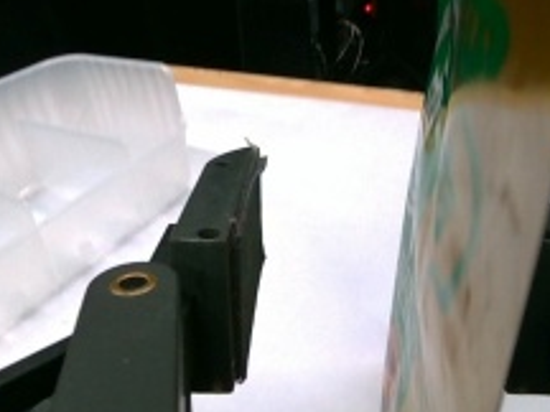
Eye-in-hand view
How far apart, point to point, are point <289, 212> and point <19, 34>, in millimetres?

1269 mm

How far apart, point to point, are point <268, 403> and point <174, 103>, in millimetres?

228 mm

How far apart, point to point, are point <220, 336> and point <311, 392>, in millimetres?

197 mm

Relative to the camera, is point <311, 392> farther off than point <174, 103>? Reply YES or NO.

NO

Compare the depth of point <268, 403> and point <220, 336>. Which is farther?

point <268, 403>

What distance separates point <289, 212> from the camera, in millimetres?

388 mm

Point <133, 253> closer than point <19, 34>? Reply YES or NO.

YES

